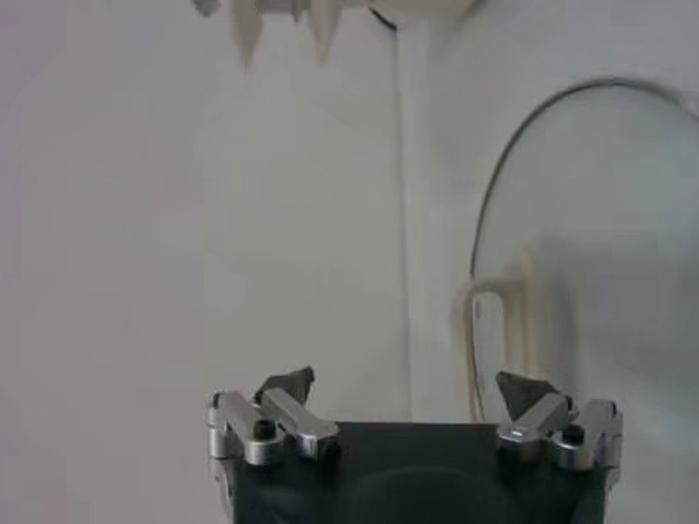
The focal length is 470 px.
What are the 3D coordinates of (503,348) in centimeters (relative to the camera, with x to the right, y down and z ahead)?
(12.4, 6.9, 36.7)

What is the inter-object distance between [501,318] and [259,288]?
370mm

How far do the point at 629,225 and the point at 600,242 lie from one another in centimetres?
2.5

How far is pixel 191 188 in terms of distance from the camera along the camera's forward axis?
63.7 centimetres

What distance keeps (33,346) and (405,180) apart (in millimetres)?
526

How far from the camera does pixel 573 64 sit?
0.859 feet

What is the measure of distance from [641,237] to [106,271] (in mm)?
617

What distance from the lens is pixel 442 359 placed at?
1.701 ft

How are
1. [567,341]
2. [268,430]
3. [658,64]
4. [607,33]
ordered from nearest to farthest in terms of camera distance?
[268,430], [658,64], [607,33], [567,341]

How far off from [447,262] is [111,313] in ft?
1.449

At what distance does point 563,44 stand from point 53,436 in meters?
0.718

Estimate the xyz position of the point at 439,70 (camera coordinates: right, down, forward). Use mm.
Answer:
(93, -197, 477)

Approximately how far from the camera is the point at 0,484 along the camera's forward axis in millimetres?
630

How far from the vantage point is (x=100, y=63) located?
625 millimetres

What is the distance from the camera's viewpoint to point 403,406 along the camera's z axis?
2.189ft

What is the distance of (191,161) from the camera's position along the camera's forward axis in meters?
0.636

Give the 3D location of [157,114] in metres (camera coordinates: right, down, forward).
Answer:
(-0.249, -0.192, 0.631)

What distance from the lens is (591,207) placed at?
0.254 meters

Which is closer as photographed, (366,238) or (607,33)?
(607,33)

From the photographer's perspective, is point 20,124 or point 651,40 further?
point 20,124

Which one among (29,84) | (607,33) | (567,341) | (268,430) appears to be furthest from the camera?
(29,84)

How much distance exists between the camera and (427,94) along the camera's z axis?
513mm

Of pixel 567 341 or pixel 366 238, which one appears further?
pixel 366 238
